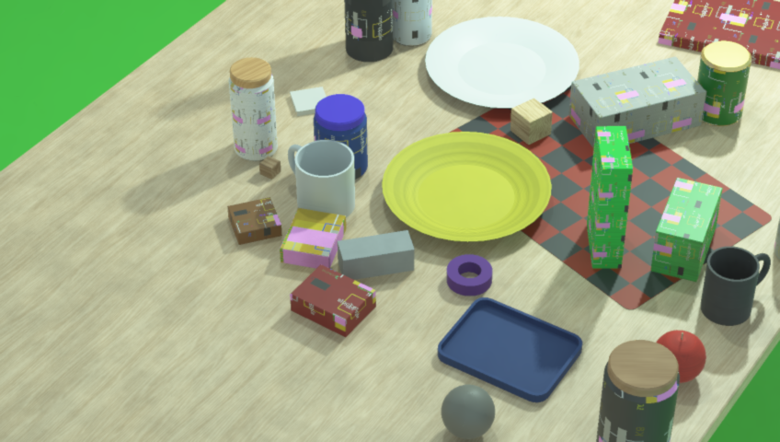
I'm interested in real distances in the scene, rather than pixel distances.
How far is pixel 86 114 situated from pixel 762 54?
1.05 metres

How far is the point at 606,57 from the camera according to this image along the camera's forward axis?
268.6 cm

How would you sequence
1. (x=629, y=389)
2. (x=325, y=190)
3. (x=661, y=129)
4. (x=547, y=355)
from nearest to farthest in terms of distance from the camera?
1. (x=629, y=389)
2. (x=547, y=355)
3. (x=325, y=190)
4. (x=661, y=129)

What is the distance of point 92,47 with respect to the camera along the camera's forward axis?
12.941ft

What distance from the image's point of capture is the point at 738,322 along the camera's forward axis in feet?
7.33

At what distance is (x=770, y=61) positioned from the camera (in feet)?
8.72

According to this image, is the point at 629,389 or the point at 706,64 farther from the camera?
the point at 706,64

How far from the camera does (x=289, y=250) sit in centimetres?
231.4

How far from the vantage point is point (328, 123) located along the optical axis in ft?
7.83

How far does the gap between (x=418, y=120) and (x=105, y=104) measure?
0.48 meters

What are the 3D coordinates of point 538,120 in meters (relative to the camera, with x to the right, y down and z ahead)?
(0.219, -0.149, 2.501)

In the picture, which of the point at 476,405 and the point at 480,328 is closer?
the point at 476,405

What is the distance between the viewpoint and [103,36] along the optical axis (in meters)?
3.98

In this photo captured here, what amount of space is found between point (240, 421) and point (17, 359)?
315mm

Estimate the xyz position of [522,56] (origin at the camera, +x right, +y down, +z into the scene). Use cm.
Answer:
(21.0, -26.0, 268.0)

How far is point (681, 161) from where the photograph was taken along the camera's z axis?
8.169 feet

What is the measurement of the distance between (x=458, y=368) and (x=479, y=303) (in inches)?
4.63
